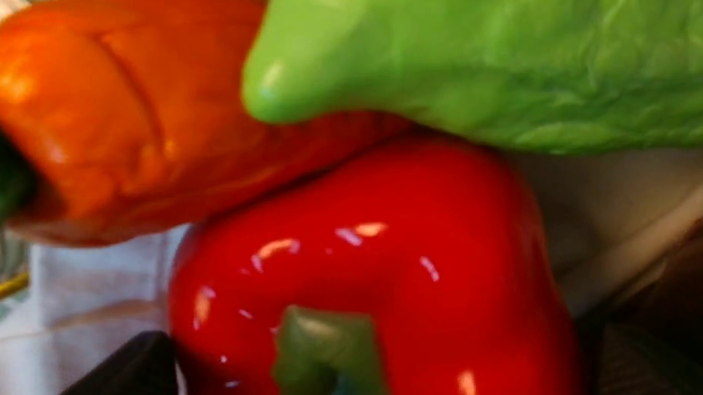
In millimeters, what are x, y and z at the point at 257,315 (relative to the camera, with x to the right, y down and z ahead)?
(-14, 17, 101)

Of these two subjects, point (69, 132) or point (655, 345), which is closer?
point (69, 132)

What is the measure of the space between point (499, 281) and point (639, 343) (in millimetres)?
31

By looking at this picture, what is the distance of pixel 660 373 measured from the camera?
94 mm

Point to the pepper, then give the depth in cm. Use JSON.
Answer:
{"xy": [376, 257], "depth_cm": 9.6}

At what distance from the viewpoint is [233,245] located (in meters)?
0.099

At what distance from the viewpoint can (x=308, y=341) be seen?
0.324ft

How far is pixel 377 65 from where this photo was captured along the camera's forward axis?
0.083 metres

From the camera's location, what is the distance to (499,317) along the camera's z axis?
0.095 m

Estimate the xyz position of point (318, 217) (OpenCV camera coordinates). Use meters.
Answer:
(-0.005, 0.003, 0.097)

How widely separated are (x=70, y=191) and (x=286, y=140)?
0.029 meters

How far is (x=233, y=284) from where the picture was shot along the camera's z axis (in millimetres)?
99

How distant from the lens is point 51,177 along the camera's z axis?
0.087 meters

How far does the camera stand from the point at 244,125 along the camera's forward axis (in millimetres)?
92

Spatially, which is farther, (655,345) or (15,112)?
(655,345)

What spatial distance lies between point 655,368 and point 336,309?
0.045 m
